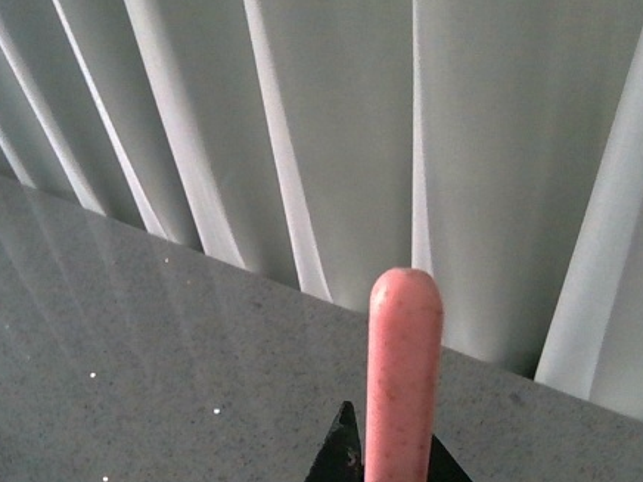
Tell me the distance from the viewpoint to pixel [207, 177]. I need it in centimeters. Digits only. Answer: 60.6
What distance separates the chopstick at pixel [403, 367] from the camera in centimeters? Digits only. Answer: 6.6
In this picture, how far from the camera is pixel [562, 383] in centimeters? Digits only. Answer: 48.2
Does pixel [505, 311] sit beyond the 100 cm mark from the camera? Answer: No.
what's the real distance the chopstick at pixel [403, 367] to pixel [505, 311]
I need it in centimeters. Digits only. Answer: 45.7
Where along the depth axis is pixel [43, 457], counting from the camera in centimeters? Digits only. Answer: 49.9
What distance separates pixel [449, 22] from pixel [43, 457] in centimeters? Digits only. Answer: 47.8
